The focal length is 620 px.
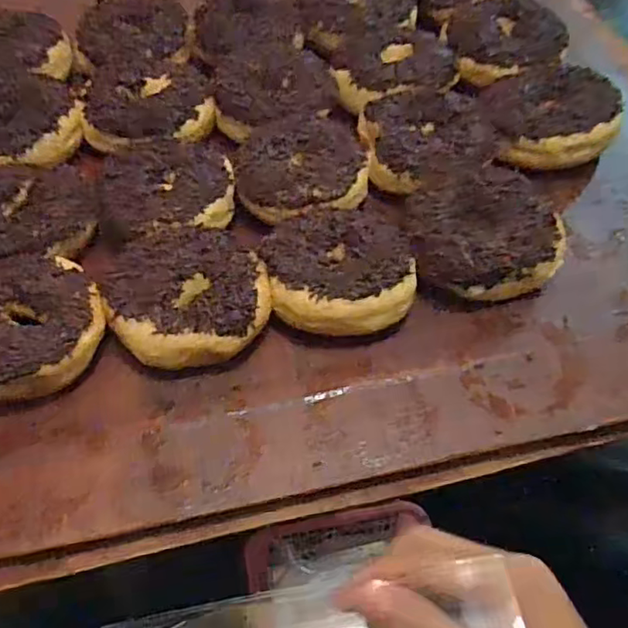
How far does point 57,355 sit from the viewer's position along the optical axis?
33.2 centimetres

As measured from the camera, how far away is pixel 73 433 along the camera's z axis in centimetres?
33.3

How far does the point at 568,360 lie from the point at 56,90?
402 millimetres

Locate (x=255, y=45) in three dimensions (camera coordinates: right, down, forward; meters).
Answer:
(-0.047, -0.211, 0.511)

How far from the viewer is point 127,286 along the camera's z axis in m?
0.356

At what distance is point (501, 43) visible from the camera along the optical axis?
1.659 feet

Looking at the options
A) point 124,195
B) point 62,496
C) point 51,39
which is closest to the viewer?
point 62,496

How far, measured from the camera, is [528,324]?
15.10 inches

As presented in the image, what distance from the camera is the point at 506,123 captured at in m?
0.463

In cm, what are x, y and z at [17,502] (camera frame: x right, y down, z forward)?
(-15.4, 9.7, 30.7)

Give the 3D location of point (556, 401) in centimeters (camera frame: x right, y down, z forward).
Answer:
(13.5, 5.0, 35.5)

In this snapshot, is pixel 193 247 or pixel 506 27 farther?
pixel 506 27

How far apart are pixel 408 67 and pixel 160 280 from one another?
0.262m

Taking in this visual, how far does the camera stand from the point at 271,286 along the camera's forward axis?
0.365 meters

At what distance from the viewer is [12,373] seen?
1.057 feet

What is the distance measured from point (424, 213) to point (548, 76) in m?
0.177

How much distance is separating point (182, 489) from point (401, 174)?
249 millimetres

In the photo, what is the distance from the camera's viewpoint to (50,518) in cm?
30.6

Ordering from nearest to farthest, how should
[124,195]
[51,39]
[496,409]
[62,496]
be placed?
1. [62,496]
2. [496,409]
3. [124,195]
4. [51,39]

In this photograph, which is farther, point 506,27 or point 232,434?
point 506,27

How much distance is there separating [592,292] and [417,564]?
0.765ft

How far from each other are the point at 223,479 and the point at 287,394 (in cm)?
6.0

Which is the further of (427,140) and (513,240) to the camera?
(427,140)
